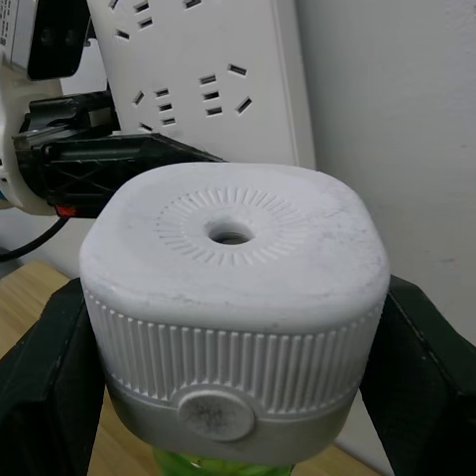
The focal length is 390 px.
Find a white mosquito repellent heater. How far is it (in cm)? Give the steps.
Position in the image: (231, 267)
Edge pixels: (82, 288), (376, 330)
Size in the image = sqrt((376 - 82)^2 + (330 - 288)^2) = 297 px
Actual size: about 5.1 cm
Depth = focal length * actual size / size in the image = 390 * 5.1 / 297 = 6.7 cm
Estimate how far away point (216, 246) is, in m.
0.07
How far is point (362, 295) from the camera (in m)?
0.06
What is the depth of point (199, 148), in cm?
15.0
